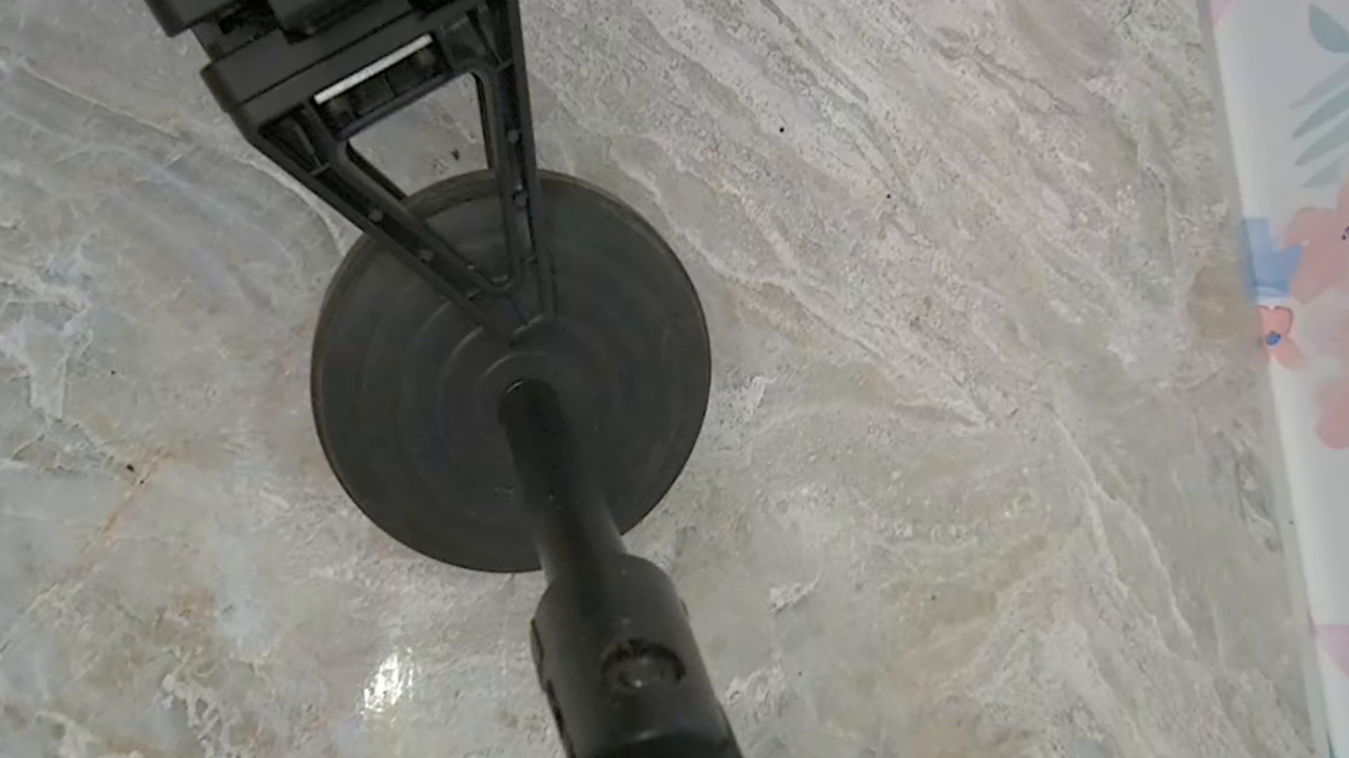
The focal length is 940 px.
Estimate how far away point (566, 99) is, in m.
0.376
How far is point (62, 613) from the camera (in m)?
0.271
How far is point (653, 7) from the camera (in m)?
0.404
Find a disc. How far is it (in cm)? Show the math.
Pixel: (412, 371)
Opposite edges: (325, 449), (701, 310)
Apparent size = √((701 - 325)² + (449 - 310)²) = 401 px
Physical size ≈ 10.9 cm
Depth = focal length · physical size / apparent size = 940 · 10.9 / 401 = 25.6 cm
